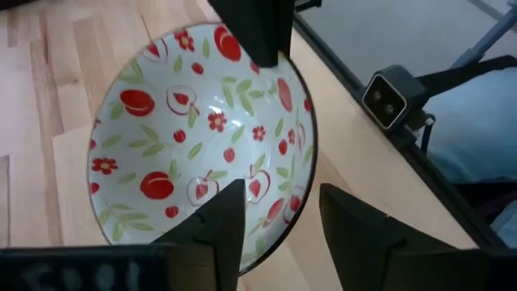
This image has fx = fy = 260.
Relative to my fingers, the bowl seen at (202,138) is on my left.
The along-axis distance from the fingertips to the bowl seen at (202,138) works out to 48 millimetres.
